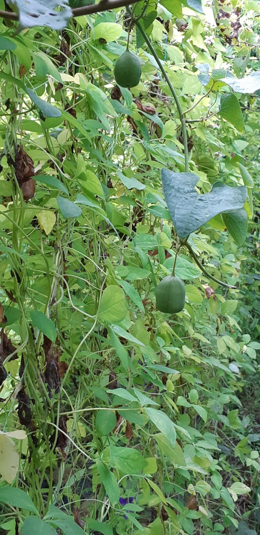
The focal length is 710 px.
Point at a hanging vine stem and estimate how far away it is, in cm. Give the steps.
Location: (171, 89)
Edges: (128, 7), (187, 172)
Span in the image = √((187 - 128)² + (172 - 7)²) = 175 px
Actual span ≈ 24.2 cm
Depth = focal length × actual span / span in the image = 710 × 24.2 / 175 = 98.2 cm
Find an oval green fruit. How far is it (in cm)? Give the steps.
Location: (127, 70)
Edges: (127, 87), (128, 50)
Span in the image = √((128 - 127)² + (87 - 50)²) = 37 px
Actual span ≈ 5.8 cm
Depth = focal length × actual span / span in the image = 710 × 5.8 / 37 = 111.3 cm
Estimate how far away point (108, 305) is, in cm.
124.8
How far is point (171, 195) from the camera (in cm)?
80.1
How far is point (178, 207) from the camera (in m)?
0.776
